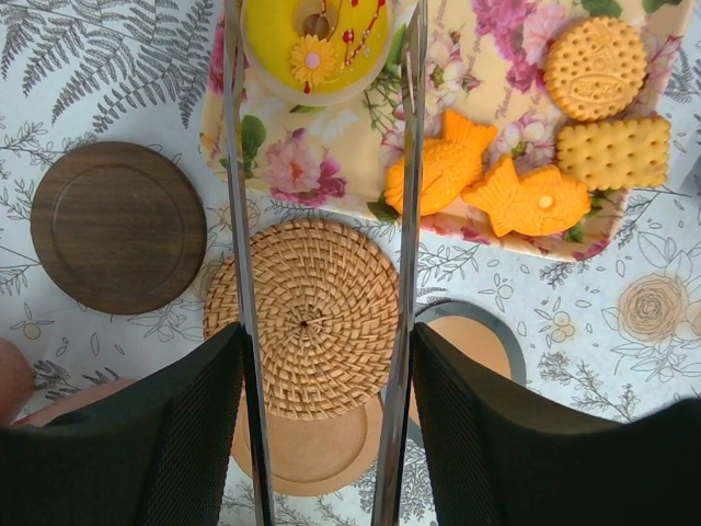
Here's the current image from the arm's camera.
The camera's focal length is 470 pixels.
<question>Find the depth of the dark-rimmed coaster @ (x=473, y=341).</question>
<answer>Somewhere near 10.4 in.</answer>
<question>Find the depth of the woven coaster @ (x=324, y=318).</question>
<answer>Somewhere near 9.7 in.</answer>
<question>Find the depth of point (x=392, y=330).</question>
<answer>Somewhere near 9.8 in.</answer>
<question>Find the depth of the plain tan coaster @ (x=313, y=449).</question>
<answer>Somewhere near 10.4 in.</answer>
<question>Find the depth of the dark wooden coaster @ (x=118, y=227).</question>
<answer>Somewhere near 9.3 in.</answer>
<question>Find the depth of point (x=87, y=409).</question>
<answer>Somewhere near 3.0 in.</answer>
